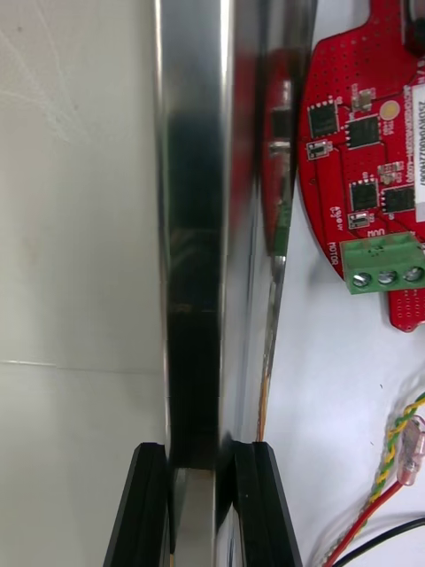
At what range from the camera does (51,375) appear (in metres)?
0.11

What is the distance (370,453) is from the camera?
4.26 inches

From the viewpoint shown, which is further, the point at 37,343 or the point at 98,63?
the point at 37,343

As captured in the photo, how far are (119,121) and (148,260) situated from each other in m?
0.03

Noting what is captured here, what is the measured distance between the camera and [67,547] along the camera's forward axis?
0.14 meters

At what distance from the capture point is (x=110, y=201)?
0.290 feet

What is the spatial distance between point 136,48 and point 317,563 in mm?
175

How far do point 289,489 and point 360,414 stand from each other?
38mm

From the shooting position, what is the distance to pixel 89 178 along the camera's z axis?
0.09 m

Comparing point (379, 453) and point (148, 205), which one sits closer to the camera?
point (148, 205)

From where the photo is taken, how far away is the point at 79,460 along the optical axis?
12.3 cm

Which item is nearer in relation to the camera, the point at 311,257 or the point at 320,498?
the point at 311,257

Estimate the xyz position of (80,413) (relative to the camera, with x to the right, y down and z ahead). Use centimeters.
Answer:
(-4.1, 4.3, 11.5)

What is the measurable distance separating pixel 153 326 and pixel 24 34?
0.248 ft

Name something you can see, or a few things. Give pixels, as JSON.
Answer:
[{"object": "metal tray", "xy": [195, 221]}]

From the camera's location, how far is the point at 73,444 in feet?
0.40

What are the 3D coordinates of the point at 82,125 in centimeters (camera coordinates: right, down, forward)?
(-2.9, -3.7, 8.2)

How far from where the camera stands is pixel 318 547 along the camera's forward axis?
12.6cm
